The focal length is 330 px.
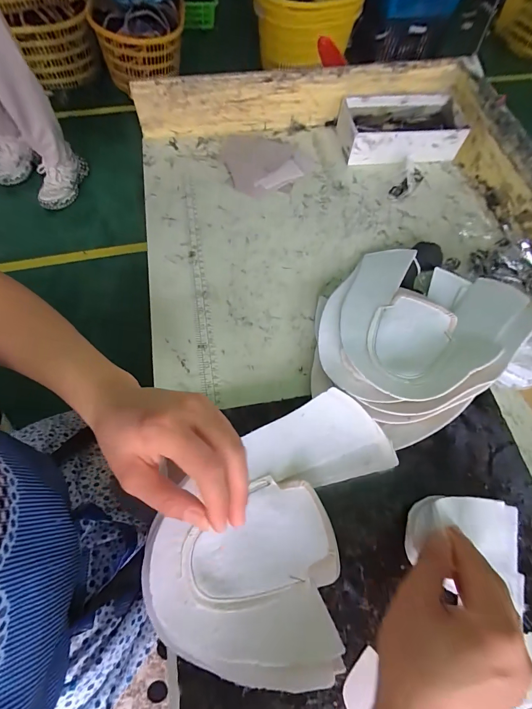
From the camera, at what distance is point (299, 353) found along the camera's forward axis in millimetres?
401

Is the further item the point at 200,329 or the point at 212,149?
the point at 212,149

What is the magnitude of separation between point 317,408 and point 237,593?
0.17 meters

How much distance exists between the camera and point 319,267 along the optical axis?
0.45 metres

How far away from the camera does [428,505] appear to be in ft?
0.97

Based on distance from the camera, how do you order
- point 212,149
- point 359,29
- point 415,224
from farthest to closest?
point 359,29
point 212,149
point 415,224

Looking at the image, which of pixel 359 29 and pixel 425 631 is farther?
pixel 359 29

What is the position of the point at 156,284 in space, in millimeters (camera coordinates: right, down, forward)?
(-146, -94, 443)

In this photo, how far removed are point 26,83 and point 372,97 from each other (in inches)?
48.81

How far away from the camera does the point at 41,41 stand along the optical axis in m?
1.65

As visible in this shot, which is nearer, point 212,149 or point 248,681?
point 248,681

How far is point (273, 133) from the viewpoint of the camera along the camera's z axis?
578 mm

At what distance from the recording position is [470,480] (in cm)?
32.9

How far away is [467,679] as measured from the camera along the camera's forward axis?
18.6cm

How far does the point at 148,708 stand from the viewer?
0.35 m

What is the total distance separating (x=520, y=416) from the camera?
1.249ft

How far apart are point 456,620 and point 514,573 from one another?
0.367 ft

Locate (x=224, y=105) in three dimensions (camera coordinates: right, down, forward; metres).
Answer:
(-0.067, -0.398, 0.529)

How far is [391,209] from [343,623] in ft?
1.70

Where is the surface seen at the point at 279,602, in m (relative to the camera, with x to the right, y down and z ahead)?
(0.010, 0.194, 0.258)

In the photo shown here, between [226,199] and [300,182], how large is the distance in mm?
119

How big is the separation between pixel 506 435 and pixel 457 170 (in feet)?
1.44

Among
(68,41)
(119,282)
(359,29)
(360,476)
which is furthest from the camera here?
(359,29)
